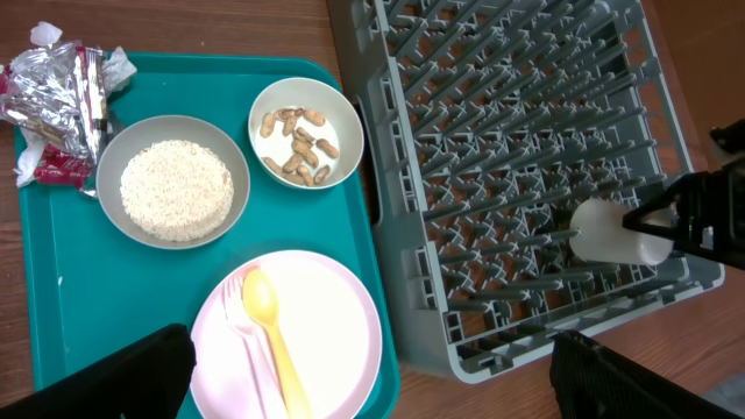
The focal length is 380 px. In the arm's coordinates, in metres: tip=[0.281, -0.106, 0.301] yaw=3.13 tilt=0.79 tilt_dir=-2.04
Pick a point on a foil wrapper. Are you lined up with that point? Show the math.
Foil wrapper: pixel (58, 99)
Spot straight below the gripper: (244, 312)
Error right in the image: about -0.159 m
Error up in the image: about 0.163 m
Image right, in the arm's axes = (cos(yaw), sin(yaw)) = (cos(3.13), sin(3.13)) = (-1.000, 0.012)
Image up, in the arm's axes = (-sin(yaw), cos(yaw)) = (-0.012, -1.000)
Move = error right * image right + error up * image up = -0.159 * (-1.000, 0.012) + 0.163 * (-0.012, -1.000) = (0.157, -0.165) m
Goal = tip + move = (0.281, -0.106) + (0.157, -0.165) = (0.438, -0.271) m
Distance to move = sqrt(0.157^2 + (-0.165)^2) = 0.228 m
Lined up (within 0.02 m)? 0.228 >= 0.02, so no
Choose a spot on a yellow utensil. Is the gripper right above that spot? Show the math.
Yellow utensil: pixel (270, 338)
Spot straight below the gripper: (244, 312)
Error right in the image: about 0.026 m
Error up in the image: about -0.024 m
Image right, in the arm's axes = (cos(yaw), sin(yaw)) = (cos(3.13), sin(3.13)) = (-1.000, 0.012)
Image up, in the arm's axes = (-sin(yaw), cos(yaw)) = (-0.012, -1.000)
Move = error right * image right + error up * image up = 0.026 * (-1.000, 0.012) + (-0.024) * (-0.012, -1.000) = (-0.026, 0.024) m
Goal = tip + move = (0.281, -0.106) + (-0.026, 0.024) = (0.255, -0.082) m
Distance to move = sqrt((-0.026)^2 + 0.024^2) = 0.035 m
Lined up (within 0.02 m)? 0.035 >= 0.02, so no
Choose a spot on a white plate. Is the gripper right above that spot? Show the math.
White plate: pixel (326, 314)
Spot straight below the gripper: (244, 312)
Error right in the image: about 0.082 m
Error up in the image: about -0.002 m
Image right, in the arm's axes = (cos(yaw), sin(yaw)) = (cos(3.13), sin(3.13)) = (-1.000, 0.012)
Image up, in the arm's axes = (-sin(yaw), cos(yaw)) = (-0.012, -1.000)
Move = error right * image right + error up * image up = 0.082 * (-1.000, 0.012) + (-0.002) * (-0.012, -1.000) = (-0.082, 0.003) m
Goal = tip + move = (0.281, -0.106) + (-0.082, 0.003) = (0.199, -0.103) m
Distance to move = sqrt((-0.082)^2 + 0.003^2) = 0.082 m
Lined up (within 0.02 m)? 0.082 >= 0.02, so no
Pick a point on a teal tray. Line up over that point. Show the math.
Teal tray: pixel (47, 314)
Spot straight below the gripper: (244, 312)
Error right in the image: about -0.153 m
Error up in the image: about -0.002 m
Image right, in the arm's axes = (cos(yaw), sin(yaw)) = (cos(3.13), sin(3.13)) = (-1.000, 0.012)
Image up, in the arm's axes = (-sin(yaw), cos(yaw)) = (-0.012, -1.000)
Move = error right * image right + error up * image up = -0.153 * (-1.000, 0.012) + (-0.002) * (-0.012, -1.000) = (0.153, 0.000) m
Goal = tip + move = (0.281, -0.106) + (0.153, 0.000) = (0.434, -0.106) m
Distance to move = sqrt(0.153^2 + 0.000^2) = 0.153 m
Lined up to begin with (within 0.02 m)? 0.153 >= 0.02, so no
